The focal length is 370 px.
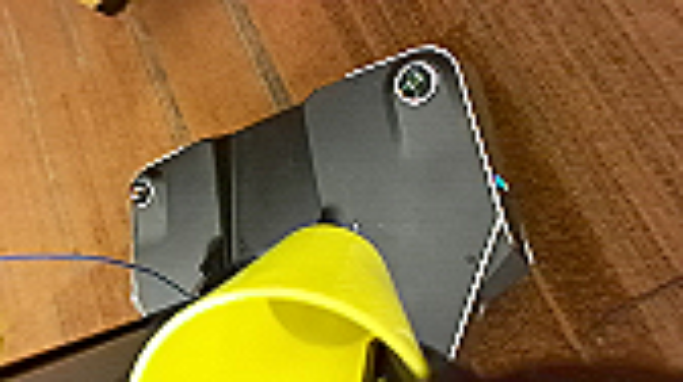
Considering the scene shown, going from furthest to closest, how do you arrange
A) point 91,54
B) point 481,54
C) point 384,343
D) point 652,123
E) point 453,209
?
point 91,54
point 481,54
point 652,123
point 453,209
point 384,343

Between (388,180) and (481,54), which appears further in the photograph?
(481,54)

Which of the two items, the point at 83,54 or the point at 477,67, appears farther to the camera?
the point at 83,54

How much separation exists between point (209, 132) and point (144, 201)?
0.34 meters

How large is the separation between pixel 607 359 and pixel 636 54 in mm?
504

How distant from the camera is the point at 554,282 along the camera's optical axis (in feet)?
2.13

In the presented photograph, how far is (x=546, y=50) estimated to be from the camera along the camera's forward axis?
65.7cm

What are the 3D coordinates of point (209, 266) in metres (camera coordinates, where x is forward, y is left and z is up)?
(0.603, 0.216, -0.123)

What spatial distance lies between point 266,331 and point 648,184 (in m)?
0.70

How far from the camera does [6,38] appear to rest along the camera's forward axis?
1.42 m

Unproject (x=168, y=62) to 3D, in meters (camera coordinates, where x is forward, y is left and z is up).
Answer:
(1.051, 0.494, 0.369)

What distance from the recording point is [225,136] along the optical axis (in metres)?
0.67

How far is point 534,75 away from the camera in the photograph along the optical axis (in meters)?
0.66

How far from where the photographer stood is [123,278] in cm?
112.5

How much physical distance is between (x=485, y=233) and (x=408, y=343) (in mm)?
365

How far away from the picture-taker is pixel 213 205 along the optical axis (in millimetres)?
620

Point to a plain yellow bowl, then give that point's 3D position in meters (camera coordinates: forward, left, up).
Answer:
(294, 314), at (0.157, 0.020, -0.053)

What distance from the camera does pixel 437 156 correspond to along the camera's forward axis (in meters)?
0.47
